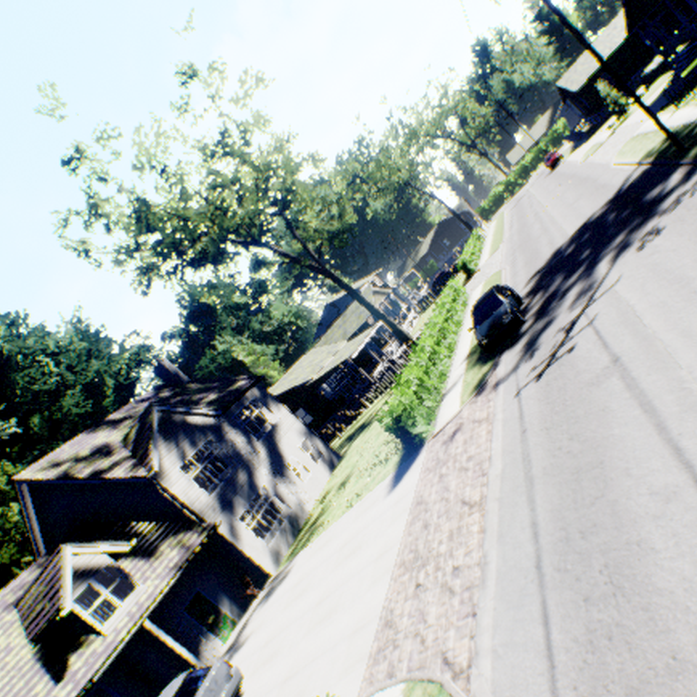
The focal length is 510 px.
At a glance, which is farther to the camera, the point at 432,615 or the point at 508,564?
the point at 432,615

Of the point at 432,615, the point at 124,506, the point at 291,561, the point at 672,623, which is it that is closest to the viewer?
the point at 672,623

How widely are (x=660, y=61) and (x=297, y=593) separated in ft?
170

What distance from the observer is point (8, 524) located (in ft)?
129

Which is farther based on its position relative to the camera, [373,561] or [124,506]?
[124,506]

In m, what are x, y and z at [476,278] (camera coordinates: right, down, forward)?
(11.01, -5.83, 43.39)

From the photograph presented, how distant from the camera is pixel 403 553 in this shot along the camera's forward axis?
41.2 ft

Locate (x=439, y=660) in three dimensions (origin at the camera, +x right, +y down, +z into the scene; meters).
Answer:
(1.50, 5.13, 8.03)

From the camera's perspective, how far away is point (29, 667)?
16474 mm

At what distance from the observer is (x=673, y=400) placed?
8.11 m

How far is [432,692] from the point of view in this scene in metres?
7.46

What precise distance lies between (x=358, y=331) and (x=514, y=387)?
41.3 metres

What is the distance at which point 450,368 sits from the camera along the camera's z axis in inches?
950

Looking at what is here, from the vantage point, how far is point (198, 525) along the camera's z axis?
2222 cm

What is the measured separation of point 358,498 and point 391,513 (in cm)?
483

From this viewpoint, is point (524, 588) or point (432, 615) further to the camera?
point (432, 615)

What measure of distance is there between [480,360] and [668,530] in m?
14.5

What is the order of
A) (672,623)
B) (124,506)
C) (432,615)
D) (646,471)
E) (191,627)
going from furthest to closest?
(124,506) > (191,627) > (432,615) > (646,471) > (672,623)

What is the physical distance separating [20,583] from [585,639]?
73.6 feet

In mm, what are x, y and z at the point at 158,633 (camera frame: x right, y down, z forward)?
(-6514, 9909, 17826)

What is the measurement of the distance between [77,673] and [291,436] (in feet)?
51.6

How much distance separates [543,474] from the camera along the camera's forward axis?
32.1ft

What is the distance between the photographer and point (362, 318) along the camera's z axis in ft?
170
